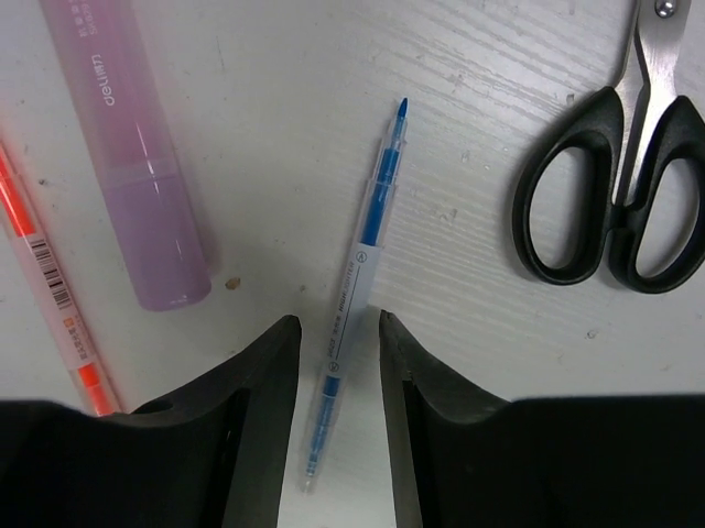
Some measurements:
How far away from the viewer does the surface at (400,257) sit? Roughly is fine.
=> 6 inches.
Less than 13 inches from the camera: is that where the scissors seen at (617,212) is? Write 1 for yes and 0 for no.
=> 1
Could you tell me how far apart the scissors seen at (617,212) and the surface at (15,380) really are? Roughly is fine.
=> 9 inches.
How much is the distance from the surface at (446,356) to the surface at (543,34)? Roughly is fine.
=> 4 inches.
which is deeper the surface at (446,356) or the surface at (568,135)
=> The surface at (446,356).
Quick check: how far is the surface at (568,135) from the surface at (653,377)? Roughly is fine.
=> 4 inches.
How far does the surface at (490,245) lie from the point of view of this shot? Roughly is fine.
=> 6 inches.
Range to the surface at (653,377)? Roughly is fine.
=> 6 inches.
